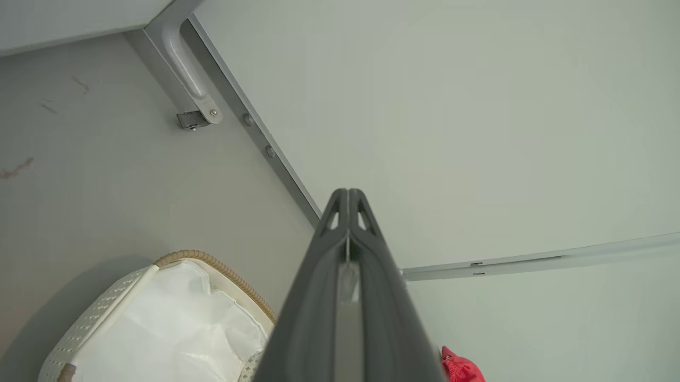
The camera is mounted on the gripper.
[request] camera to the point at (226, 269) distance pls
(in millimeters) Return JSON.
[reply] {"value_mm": 404}
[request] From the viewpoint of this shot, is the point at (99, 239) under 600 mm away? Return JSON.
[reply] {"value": true}
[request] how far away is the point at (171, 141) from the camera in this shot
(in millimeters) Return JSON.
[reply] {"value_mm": 531}
